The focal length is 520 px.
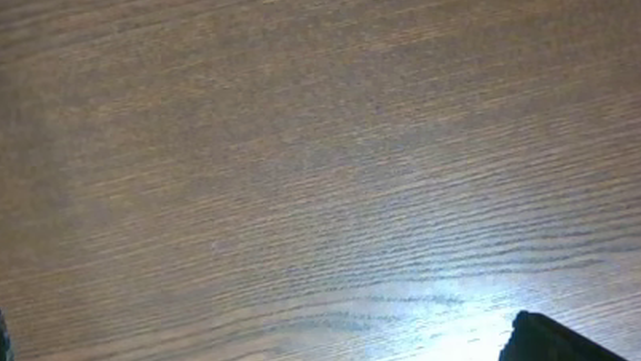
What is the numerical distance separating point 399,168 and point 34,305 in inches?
7.65

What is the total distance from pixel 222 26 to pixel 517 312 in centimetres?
20.8

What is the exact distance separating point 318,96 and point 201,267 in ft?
0.34

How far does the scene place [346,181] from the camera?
26.1 centimetres

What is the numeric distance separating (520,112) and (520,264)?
0.253 feet

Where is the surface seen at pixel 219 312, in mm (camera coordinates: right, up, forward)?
(-52, -66, 261)

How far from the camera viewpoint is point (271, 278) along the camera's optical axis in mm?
262

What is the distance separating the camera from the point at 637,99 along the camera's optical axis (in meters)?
0.28

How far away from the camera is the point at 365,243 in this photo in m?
0.27

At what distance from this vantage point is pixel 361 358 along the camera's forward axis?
0.903 feet

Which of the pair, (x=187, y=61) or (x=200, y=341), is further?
(x=200, y=341)

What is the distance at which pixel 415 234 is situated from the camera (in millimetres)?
270

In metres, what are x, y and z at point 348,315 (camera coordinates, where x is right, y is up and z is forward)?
(0.013, -0.068, 0.271)

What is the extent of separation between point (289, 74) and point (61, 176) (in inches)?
4.80

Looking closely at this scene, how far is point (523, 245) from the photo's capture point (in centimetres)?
27.9

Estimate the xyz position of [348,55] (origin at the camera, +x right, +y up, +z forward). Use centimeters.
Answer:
(1.3, 6.1, 25.2)

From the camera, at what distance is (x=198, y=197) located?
0.25m

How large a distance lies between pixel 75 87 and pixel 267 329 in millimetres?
153

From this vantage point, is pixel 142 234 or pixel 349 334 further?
pixel 349 334

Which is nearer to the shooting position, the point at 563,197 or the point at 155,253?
the point at 155,253

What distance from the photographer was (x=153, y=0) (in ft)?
0.77
